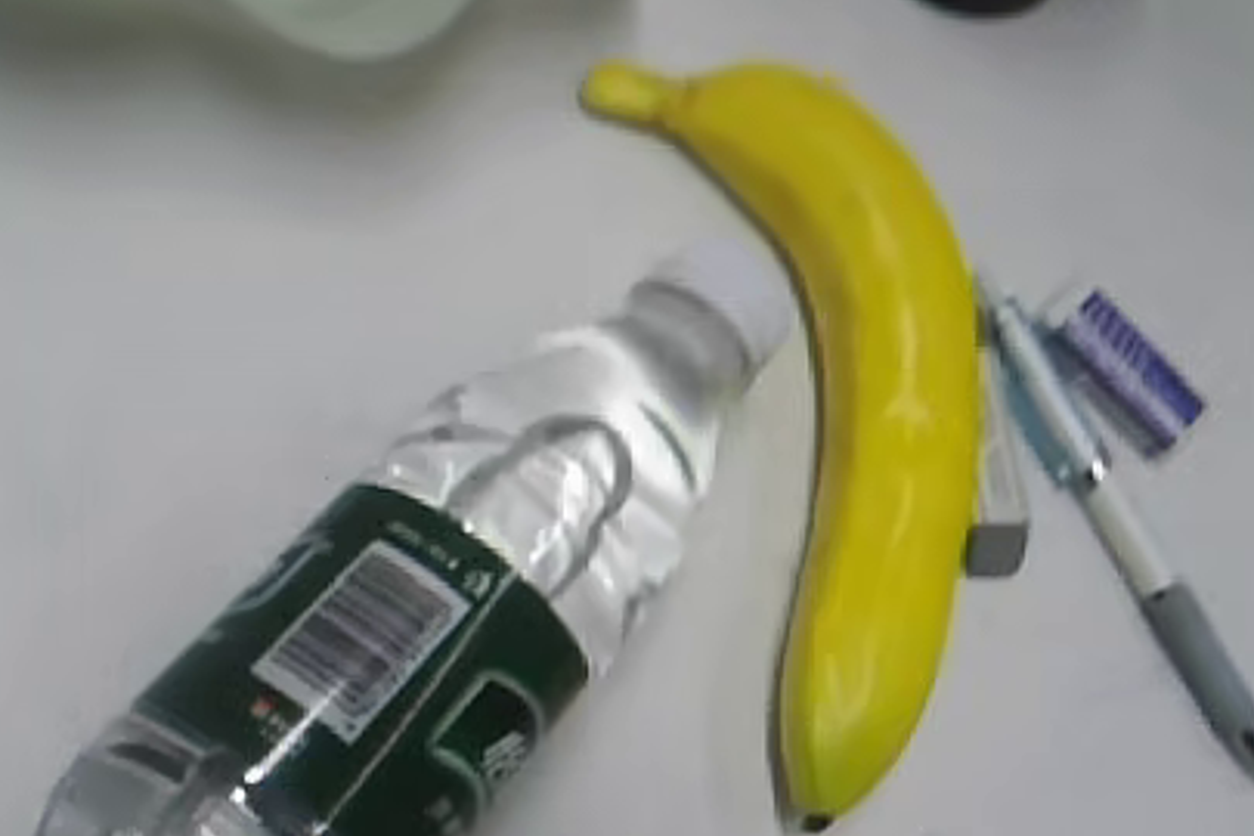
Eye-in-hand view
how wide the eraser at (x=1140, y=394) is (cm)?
2.2 cm.
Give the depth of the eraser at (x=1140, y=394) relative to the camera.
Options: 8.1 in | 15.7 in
15.7 in
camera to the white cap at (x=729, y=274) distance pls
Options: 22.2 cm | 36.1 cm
36.1 cm
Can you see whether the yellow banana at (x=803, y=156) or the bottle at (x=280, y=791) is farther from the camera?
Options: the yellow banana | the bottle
the yellow banana
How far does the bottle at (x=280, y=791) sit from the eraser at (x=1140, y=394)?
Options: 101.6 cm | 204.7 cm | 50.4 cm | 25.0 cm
25.0 cm
